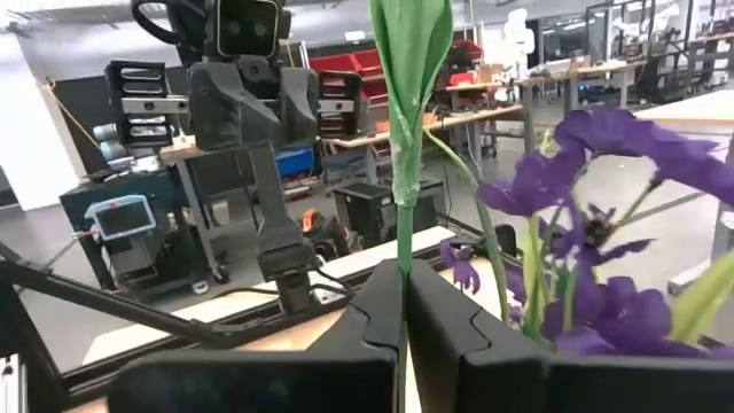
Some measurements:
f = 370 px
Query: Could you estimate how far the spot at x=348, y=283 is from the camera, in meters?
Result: 0.68
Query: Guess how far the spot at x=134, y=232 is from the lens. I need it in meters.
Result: 2.24
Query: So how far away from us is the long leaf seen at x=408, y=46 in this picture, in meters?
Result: 0.09
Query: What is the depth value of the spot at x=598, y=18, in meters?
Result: 4.50
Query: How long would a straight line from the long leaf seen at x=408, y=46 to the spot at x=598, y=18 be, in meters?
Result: 5.70
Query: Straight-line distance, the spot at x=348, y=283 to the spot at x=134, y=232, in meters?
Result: 2.09
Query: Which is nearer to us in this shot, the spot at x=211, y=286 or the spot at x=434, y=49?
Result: spot at x=434, y=49
